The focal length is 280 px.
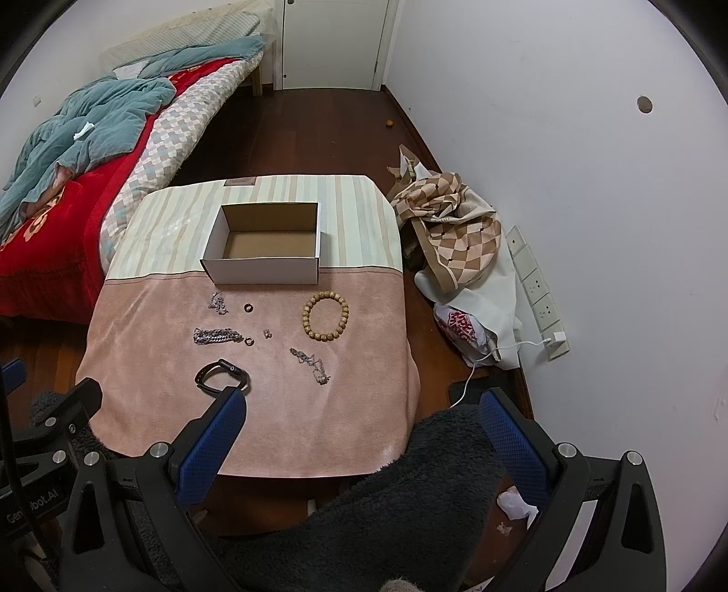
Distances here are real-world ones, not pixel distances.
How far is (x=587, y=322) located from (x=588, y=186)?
34.8cm

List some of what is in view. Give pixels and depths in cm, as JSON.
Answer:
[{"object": "white power strip", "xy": [539, 292], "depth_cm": 72.6}, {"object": "checked cloth", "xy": [460, 237], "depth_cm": 86.3}]

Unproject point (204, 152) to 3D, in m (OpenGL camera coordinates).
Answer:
(-0.921, 0.918, -1.262)

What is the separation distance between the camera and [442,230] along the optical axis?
917mm

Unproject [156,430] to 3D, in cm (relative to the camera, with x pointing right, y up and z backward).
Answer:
(-29.9, -17.5, -29.8)

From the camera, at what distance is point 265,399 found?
0.354 metres

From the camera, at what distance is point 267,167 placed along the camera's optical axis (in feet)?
4.054

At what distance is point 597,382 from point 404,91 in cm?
203.2

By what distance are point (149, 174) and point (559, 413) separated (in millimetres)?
1338

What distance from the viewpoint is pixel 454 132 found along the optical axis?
3.504 ft

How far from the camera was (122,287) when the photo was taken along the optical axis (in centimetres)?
38.6

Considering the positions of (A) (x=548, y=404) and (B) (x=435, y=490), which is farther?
(A) (x=548, y=404)

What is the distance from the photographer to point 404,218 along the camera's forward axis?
83.3cm

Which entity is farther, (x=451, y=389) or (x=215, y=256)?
(x=451, y=389)

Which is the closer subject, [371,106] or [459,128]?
[459,128]

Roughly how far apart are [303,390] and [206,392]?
14.4cm

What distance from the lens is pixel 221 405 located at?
0.087 metres

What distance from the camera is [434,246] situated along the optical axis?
0.842m
